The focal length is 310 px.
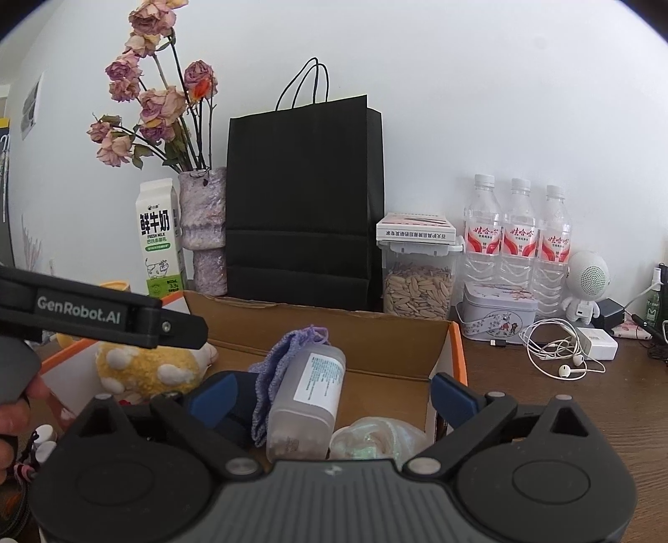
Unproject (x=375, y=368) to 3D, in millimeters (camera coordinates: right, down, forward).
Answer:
(42, 69, 315)

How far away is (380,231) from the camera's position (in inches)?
14.28

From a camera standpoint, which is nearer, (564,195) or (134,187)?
(564,195)

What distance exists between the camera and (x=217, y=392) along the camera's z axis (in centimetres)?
10.9

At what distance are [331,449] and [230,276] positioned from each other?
0.427 metres

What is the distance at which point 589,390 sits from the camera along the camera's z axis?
0.837ft

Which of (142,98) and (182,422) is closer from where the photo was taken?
(182,422)

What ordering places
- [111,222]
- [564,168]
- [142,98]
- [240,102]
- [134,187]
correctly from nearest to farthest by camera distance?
[142,98] < [564,168] < [240,102] < [134,187] < [111,222]

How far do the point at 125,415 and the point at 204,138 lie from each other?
2.151 ft

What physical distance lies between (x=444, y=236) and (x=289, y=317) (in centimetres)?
20.0

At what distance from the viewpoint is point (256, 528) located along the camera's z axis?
3.8 centimetres

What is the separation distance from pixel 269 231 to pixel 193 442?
445mm

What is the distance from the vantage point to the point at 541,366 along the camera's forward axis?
312 millimetres

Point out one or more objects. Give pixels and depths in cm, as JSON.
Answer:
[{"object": "white label", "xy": [309, 397], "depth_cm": 18.5}, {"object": "purple knit pouch", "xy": [284, 355], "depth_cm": 20.0}, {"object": "yellow-and-white plush toy", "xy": [146, 368], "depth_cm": 22.6}, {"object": "crinkled iridescent bag", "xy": [376, 439], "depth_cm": 15.5}]

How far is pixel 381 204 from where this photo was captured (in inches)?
18.69

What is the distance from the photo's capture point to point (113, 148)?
399 millimetres

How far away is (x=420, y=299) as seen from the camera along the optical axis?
1.369 feet

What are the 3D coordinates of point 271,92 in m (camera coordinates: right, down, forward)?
(-0.124, -0.406, 0.497)
